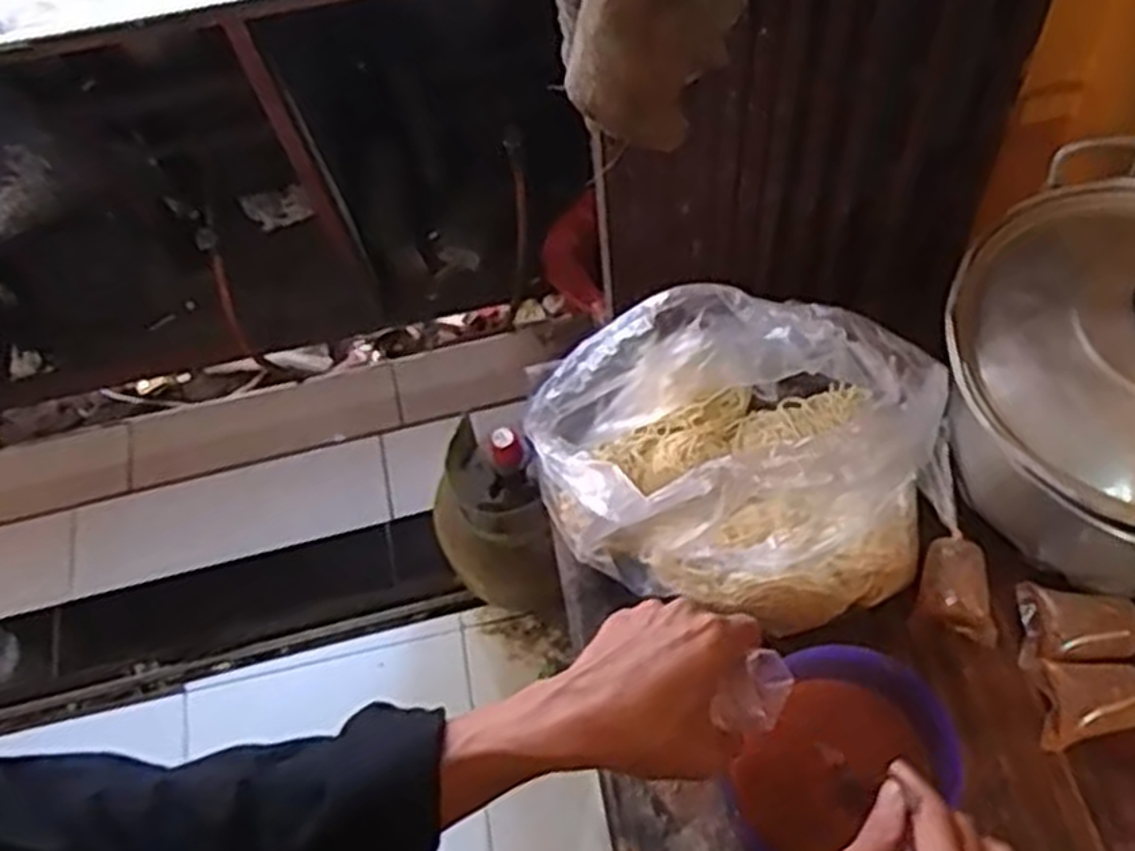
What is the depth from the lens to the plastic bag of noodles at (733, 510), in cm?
67.7
